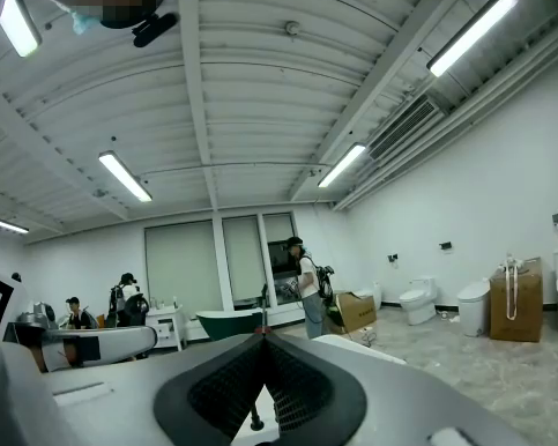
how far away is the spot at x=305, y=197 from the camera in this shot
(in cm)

Relative to the camera, the spot at x=305, y=197 sits at a depth of 385 cm.

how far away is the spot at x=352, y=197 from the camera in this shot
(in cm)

Relative to the camera, the spot at x=352, y=197 sits at a depth of 349 cm.

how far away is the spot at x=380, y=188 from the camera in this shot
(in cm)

Relative to the camera, the spot at x=380, y=188 sits at a depth of 322 cm.

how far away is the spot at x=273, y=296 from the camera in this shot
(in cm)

Relative to the camera, the spot at x=273, y=296 sits at a depth of 333 cm.

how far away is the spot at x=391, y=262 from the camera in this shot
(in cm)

Relative to the camera, the spot at x=391, y=262 sits at a depth of 301 cm.

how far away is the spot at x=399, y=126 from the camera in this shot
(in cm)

Relative to the camera, the spot at x=399, y=126 sits at a depth of 191 cm.

